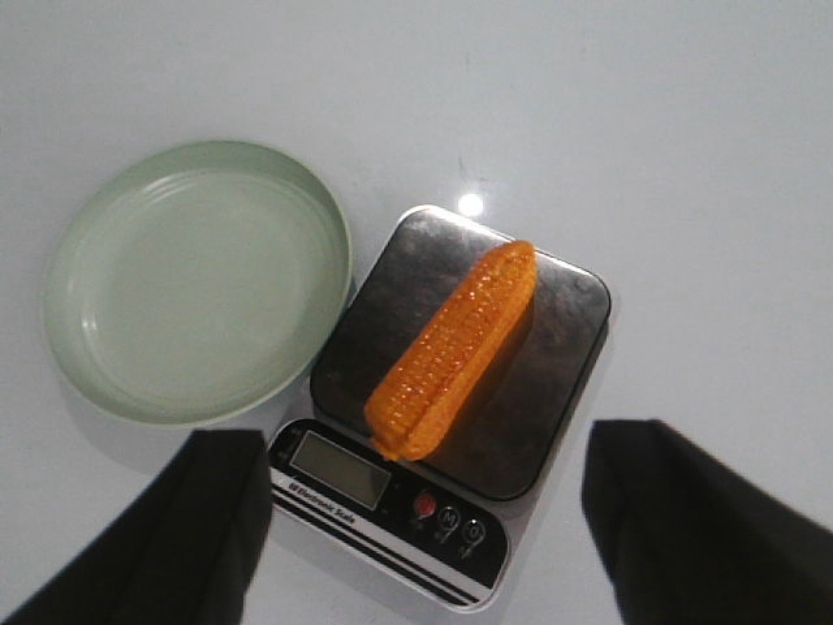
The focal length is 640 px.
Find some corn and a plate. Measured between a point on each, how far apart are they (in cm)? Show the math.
Corn: at (411, 409), depth ≈ 31.4 cm
Plate: at (195, 293), depth ≈ 42.5 cm
Difference across the image ≈ 15.4 cm
Depth difference = 42.5 - 31.4 = 11.1 cm
Straight-line distance = √(difference across the image² + depth difference²) = √(15.4² + 11.1²) = 19.0 cm
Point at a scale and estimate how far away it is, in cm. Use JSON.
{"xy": [437, 521], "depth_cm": 34.4}
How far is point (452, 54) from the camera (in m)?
0.492
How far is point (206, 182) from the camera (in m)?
0.452
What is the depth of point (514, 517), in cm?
34.2
